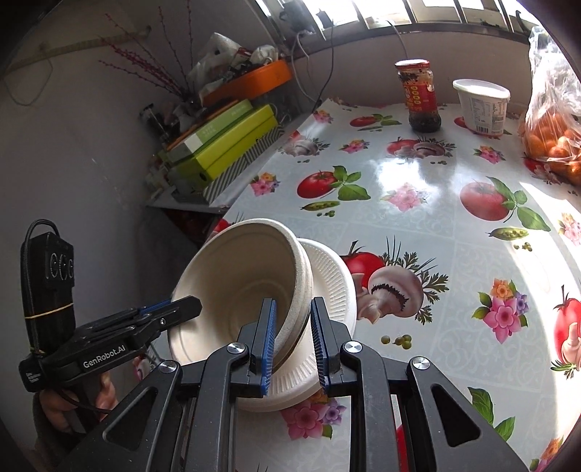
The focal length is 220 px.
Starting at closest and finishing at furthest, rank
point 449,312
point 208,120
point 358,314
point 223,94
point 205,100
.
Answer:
point 449,312 → point 358,314 → point 208,120 → point 223,94 → point 205,100

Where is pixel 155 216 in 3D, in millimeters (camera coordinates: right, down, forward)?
(-656, -148, 939)

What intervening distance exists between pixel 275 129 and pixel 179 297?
0.555 m

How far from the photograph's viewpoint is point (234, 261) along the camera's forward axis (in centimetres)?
19.8

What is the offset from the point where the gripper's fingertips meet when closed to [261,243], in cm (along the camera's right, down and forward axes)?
(-2.4, -3.9, 5.5)

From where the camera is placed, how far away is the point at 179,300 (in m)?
0.162

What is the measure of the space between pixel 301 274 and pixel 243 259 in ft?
0.271

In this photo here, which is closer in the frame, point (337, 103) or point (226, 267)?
point (226, 267)

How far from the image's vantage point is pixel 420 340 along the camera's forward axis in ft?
0.472

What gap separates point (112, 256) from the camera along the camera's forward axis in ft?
2.590

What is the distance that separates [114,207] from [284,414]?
1.056m

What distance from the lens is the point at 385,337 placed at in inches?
6.31

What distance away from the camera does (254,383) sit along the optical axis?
0.216 feet

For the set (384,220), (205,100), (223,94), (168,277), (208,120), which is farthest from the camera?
(168,277)

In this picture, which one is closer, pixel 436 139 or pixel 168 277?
pixel 436 139

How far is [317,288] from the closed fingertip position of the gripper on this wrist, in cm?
7.0

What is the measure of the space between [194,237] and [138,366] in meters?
0.860

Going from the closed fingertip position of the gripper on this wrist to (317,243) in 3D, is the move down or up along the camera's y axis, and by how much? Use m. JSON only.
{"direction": "up", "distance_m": 0.039}

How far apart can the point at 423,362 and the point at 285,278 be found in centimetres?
12.6

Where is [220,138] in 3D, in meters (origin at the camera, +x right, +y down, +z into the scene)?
(-0.163, -0.254, 0.465)

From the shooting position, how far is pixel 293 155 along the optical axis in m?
0.427

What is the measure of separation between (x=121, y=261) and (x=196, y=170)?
2.355 ft

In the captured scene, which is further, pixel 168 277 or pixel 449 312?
pixel 168 277

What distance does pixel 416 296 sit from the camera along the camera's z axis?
16.9 centimetres

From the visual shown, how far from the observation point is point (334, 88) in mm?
541

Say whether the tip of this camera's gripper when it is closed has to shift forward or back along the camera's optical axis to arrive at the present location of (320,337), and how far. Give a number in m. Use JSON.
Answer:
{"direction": "back", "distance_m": 0.041}

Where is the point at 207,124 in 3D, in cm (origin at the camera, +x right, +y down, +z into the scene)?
(-20.4, -30.3, 46.7)
